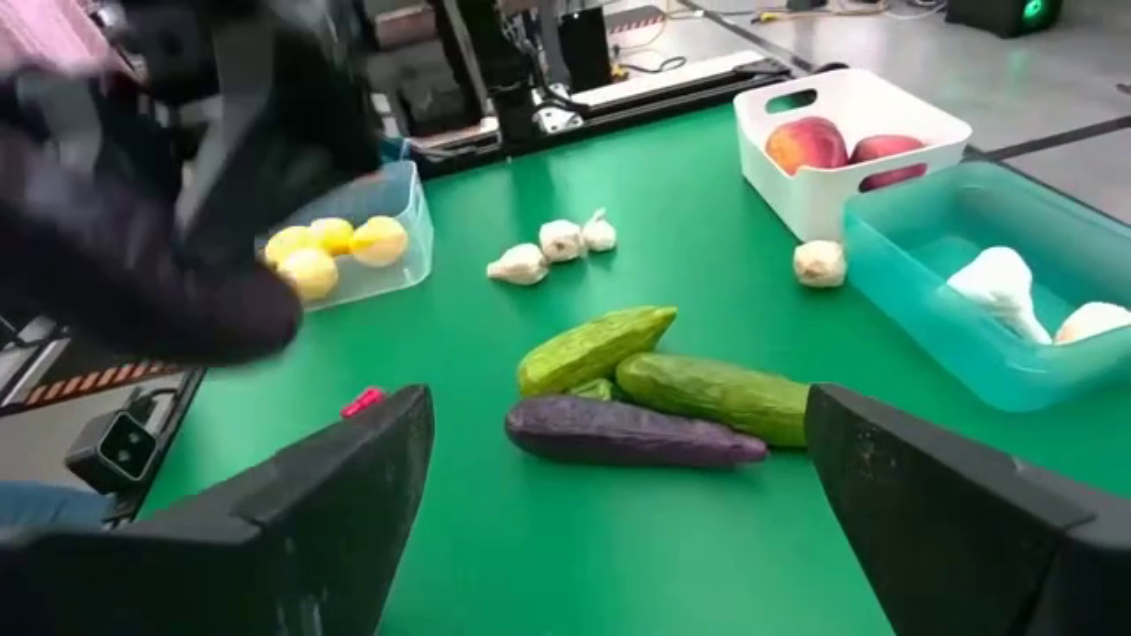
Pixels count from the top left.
Operator: Sliding a ruler held flat across the picture from its top edge downward, which of the white garlic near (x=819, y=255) or the purple eggplant does the ruler reach first?
Robot: the white garlic
Operator: Where would you grab the white garlic, its right or left side, to pull it out toward the nearest side edge of the image?
Robot: right
Operator: If the purple eggplant were nudged slightly to the right in the image, would the gap between it and the white garlic in the photo shrink?
Robot: yes
Operator: If this picture were rotated 90 degrees clockwise, which of the white garlic or the cucumber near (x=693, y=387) would be further left?
Robot: the cucumber
